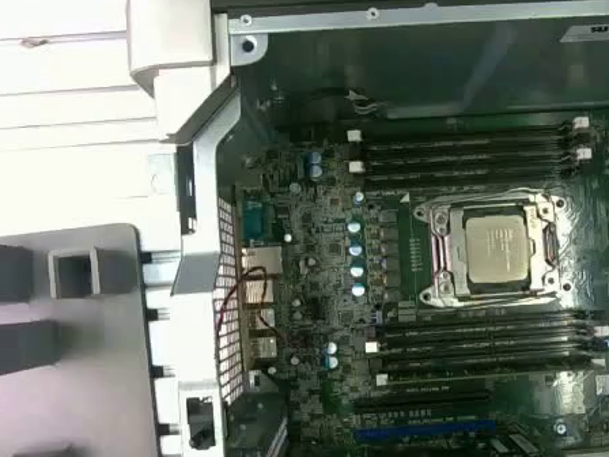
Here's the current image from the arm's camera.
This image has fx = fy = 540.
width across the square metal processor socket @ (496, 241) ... 4.1 cm.
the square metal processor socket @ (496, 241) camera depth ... 35.2 cm.
